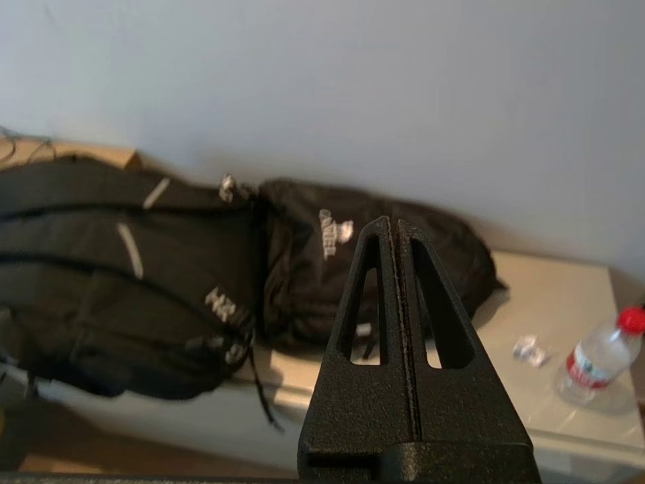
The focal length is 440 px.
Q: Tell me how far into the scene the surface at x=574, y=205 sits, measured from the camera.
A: 693 mm
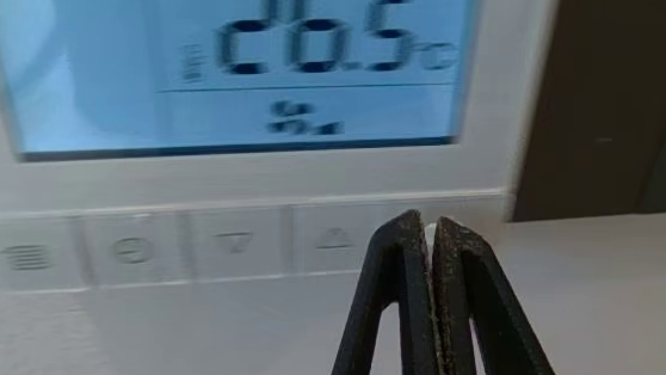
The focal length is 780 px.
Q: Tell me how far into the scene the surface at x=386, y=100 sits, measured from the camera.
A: 113 mm
